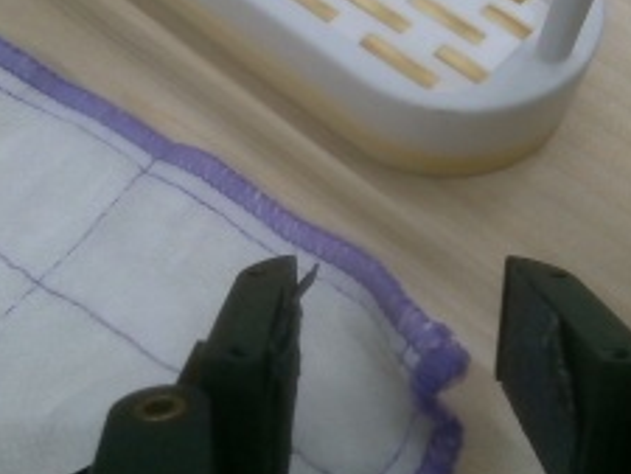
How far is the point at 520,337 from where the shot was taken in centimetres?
9.1

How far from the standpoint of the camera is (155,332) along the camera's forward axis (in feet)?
0.438

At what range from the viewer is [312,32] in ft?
0.458

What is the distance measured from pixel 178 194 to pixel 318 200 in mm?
34

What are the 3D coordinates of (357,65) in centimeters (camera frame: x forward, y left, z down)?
(13.3, -0.9, -3.7)

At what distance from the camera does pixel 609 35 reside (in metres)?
0.162

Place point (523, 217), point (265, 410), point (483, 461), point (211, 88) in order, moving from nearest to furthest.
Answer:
point (265, 410) → point (483, 461) → point (523, 217) → point (211, 88)

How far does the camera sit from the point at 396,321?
0.429 feet

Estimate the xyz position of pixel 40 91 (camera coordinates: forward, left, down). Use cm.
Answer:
(16.5, 7.2, -3.8)

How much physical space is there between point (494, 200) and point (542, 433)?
0.237ft

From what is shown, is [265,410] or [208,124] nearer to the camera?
[265,410]

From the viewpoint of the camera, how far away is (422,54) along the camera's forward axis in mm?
147

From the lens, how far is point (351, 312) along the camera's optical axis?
5.21 inches

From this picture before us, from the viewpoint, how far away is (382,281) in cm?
13.5

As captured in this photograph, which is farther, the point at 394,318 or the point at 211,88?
the point at 211,88

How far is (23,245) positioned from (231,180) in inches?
1.98

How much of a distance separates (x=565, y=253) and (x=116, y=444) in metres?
0.108

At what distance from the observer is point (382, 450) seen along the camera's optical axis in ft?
0.391

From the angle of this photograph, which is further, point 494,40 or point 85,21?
point 85,21

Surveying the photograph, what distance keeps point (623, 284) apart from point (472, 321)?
35 millimetres

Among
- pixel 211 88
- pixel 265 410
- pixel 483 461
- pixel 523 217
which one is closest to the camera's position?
pixel 265 410

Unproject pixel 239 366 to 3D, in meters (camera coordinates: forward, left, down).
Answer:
(0.071, 0.009, 0.015)
